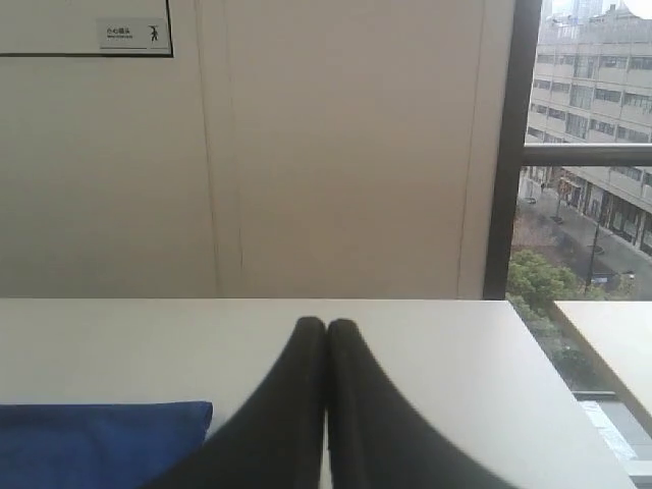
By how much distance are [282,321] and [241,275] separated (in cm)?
22.4

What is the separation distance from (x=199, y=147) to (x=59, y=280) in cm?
38.3

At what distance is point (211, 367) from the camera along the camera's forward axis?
64.8 centimetres

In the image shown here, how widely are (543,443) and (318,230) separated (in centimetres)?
51.9

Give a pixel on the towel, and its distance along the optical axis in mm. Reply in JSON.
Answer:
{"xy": [96, 443], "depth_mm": 507}

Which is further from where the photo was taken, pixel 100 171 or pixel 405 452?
pixel 100 171

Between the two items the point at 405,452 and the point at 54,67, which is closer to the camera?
the point at 405,452

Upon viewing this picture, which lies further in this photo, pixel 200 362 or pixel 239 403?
pixel 200 362

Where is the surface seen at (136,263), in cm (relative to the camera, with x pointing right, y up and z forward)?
(-35.6, -7.6, 95.0)

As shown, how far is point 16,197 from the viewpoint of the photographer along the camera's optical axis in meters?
0.91

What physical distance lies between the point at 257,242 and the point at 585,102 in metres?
0.80

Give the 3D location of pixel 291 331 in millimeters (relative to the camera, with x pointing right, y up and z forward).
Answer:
(-48, -158, 732)

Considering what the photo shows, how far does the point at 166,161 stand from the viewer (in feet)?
2.90

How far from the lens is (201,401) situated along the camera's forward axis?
21.86 inches

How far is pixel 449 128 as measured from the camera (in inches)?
34.47

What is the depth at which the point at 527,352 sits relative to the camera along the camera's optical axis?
0.68m

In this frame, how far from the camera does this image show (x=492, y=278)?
3.200ft

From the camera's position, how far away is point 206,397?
23.28 inches
